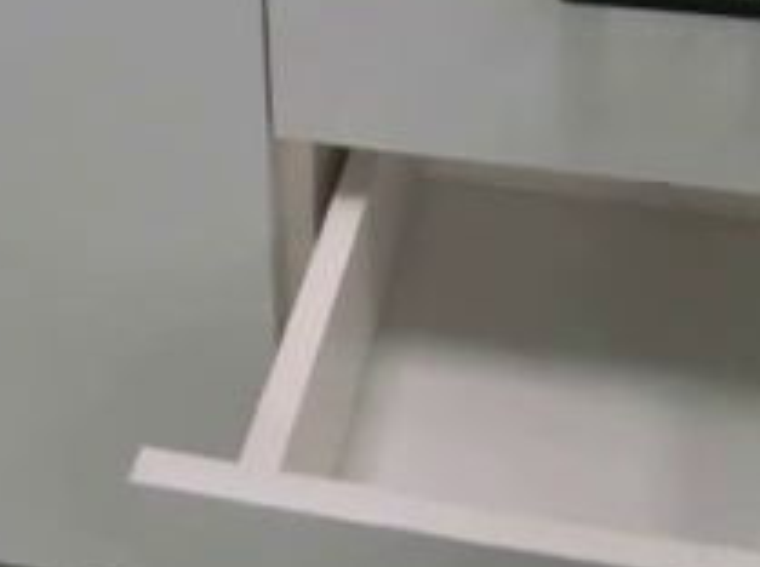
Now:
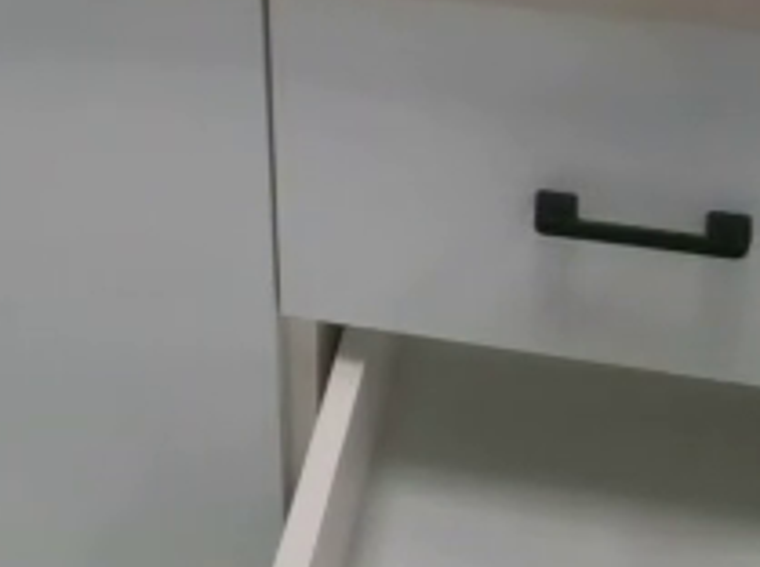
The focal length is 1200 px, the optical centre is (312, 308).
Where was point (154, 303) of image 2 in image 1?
[133, 127]
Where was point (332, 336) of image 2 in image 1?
[333, 163]
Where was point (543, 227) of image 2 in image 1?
out of view
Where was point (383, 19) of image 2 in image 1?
out of view
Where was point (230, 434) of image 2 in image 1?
[220, 290]
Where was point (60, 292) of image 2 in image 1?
[28, 119]
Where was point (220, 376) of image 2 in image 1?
[207, 217]
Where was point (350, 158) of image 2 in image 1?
out of view
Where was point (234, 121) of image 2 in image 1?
out of view
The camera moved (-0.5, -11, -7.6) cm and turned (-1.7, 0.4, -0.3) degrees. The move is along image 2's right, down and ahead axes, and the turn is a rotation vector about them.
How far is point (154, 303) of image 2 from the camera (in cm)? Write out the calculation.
Match in image 1: (133, 127)
Lens distortion: small
With the camera's turn undone = (133, 127) rotated by (1.7, -0.4, 0.3) degrees = (125, 89)
Shift in y = 89 − 303 = -214 px
Pixels from centre = 89 − 308 = -219 px
Depth = (focal length × move down − pixels from centre × move ahead) / shift = (1200 × (-11) − (-219) × (-7.6)) / (-214) = (-13200 − 1664.4) / (-214) = -14864.4 / (-214) = 69.5 cm
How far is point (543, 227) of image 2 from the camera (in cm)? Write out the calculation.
Match in image 1: out of view, so can't triangulate
Depth ≈ 57.6 cm
